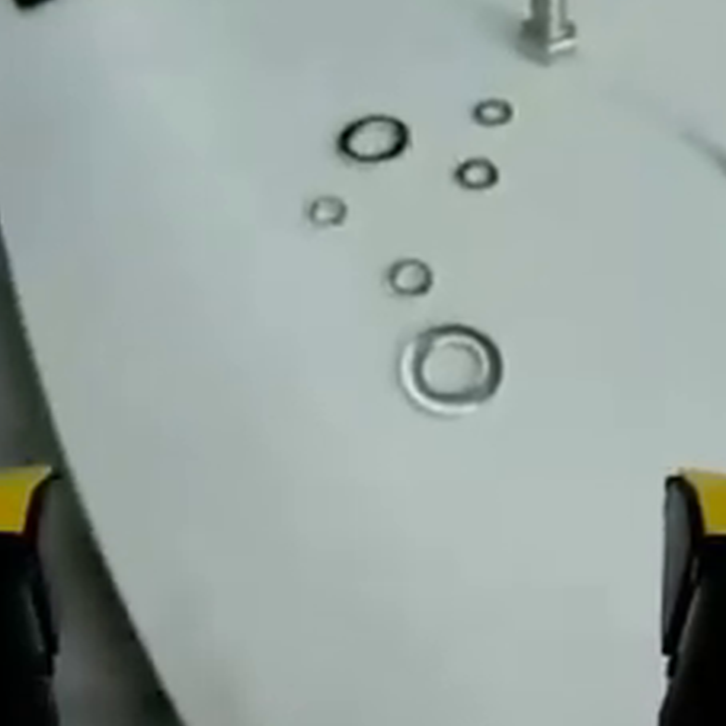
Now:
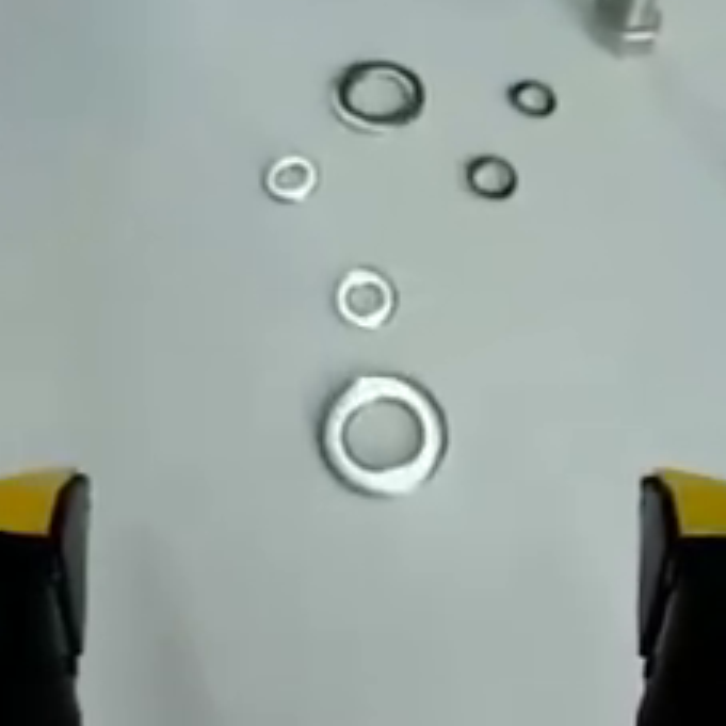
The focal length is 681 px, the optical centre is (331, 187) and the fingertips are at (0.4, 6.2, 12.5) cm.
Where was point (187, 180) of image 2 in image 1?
[239, 235]
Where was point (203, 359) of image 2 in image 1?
[292, 354]
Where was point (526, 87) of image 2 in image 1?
[485, 106]
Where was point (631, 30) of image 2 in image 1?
[554, 42]
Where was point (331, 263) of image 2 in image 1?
[372, 262]
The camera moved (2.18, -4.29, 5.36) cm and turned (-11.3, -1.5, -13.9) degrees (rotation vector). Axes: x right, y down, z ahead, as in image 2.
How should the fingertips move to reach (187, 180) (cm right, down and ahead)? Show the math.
Same point in image 1: (239, 235)
Lens distortion: small
Without the rotation = (239, 235) rotated by (11.3, 1.5, 13.9) degrees = (264, 80)
Parallax in y = 80 - 180 = -100 px
Pixels from centre = 80 - 187 = -107 px
Depth = (focal length × move down - pixels from centre × move ahead) / parallax = (681 × (-4.29) - (-107) × 5.36) / (-100) = (-2921.49 - (-573.52)) / (-100) = -2347.97 / (-100) = 23.5 cm
Right of the camera = (x - centre x) × depth / focal length = (187 - 331) × 23.5 / 681 = -5.0 cm
Down from the camera = (y - centre y) × depth / focal length = (180 - 187) × 23.5 / 681 = -0.2 cm
From the fingertips = (right, down, depth) - fingertips = (-5.0, -0.2, 23.5) - (0.4, 6.2, 12.5) = (-5.4, -6.4, 11.0) cm
If I closed now, would that point be between the fingertips? no
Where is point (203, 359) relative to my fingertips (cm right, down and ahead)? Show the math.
Same point in image 1: (292, 354)
Lens distortion: small
Without the rotation = (292, 354) rotated by (11.3, 1.5, 13.9) degrees = (289, 206)
Parallax in y = 206 - 359 = -153 px
Pixels from centre = 206 - 187 = 19 px
Depth = (focal length × move down - pixels from centre × move ahead) / parallax = (681 × (-4.29) - 19 × 5.36) / (-153) = (-2921.49 - 101.84) / (-153) = -3023.33 / (-153) = 19.8 cm
Right of the camera ≈ -3.9 cm
Down from the camera ≈ 5.2 cm
From the fingertips = (right, down, depth) - fingertips = (-3.9, 5.2, 19.8) - (0.4, 6.2, 12.5) = (-4.3, -1.0, 7.3) cm
If I closed now, would that point be between the fingertips? no
